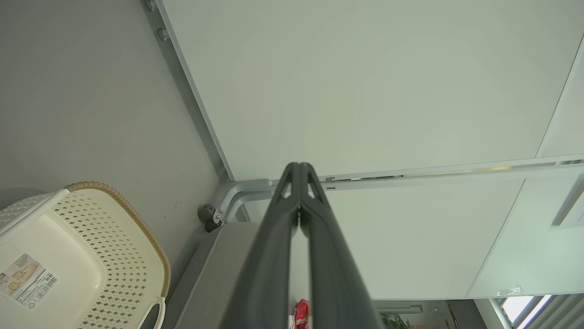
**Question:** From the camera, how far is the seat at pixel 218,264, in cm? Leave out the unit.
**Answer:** 67.9

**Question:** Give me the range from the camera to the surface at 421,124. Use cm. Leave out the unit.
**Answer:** 77.5

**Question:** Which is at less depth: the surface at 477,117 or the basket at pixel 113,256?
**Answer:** basket at pixel 113,256

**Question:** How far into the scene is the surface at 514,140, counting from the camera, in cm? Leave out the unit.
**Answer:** 77.5

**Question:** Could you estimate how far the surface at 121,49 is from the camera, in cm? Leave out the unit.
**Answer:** 58.0

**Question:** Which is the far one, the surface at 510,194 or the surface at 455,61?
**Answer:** surface at 510,194

